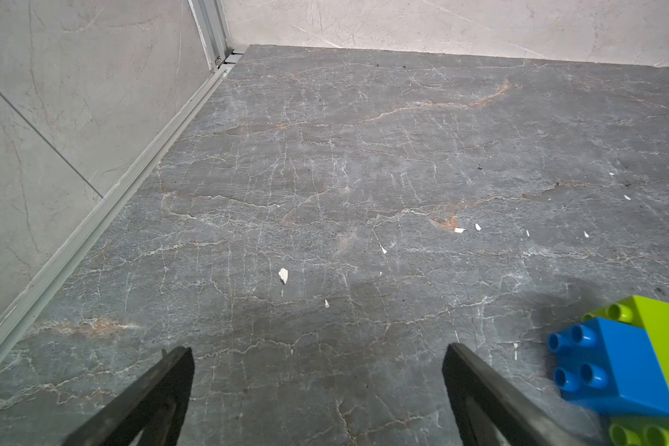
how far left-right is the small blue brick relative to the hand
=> Right: 0.126m
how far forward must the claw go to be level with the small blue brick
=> 0.008m
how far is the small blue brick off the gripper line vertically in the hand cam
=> Down: 0.020m
